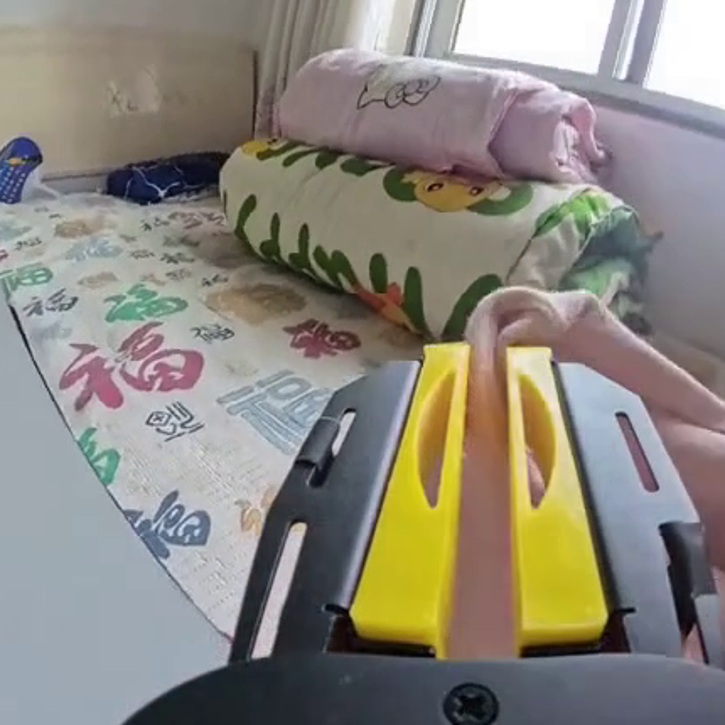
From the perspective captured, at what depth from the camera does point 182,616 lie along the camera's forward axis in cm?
50.8

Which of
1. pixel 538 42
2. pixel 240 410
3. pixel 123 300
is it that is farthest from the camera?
pixel 538 42

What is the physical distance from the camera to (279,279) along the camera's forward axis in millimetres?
1497

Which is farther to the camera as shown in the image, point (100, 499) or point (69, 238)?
point (69, 238)

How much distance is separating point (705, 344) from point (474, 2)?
2.03 metres

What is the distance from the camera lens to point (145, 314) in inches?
46.37

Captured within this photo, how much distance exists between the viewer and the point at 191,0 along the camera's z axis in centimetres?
230.9

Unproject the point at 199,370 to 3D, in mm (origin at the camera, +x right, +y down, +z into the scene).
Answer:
(-344, 17, 989)

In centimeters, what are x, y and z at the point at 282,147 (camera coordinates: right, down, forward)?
(-31.1, -74.7, 159.5)

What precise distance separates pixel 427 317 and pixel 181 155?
208.1 cm

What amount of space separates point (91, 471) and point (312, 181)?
1028mm

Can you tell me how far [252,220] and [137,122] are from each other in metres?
1.58

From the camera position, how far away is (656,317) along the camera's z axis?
1.50m

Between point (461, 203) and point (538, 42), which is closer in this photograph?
point (461, 203)

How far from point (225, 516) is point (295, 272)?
1037 mm

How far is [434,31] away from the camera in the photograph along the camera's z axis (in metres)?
2.16

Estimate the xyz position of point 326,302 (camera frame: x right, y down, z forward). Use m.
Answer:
(-0.107, -0.171, 1.377)

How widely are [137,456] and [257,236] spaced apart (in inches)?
38.62

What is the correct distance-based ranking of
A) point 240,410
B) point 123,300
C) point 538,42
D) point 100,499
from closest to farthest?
point 100,499, point 240,410, point 123,300, point 538,42

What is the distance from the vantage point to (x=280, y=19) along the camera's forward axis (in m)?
2.28

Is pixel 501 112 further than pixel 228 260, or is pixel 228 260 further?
pixel 228 260

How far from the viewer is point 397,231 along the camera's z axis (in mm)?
1150

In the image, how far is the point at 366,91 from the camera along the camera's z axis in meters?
1.35
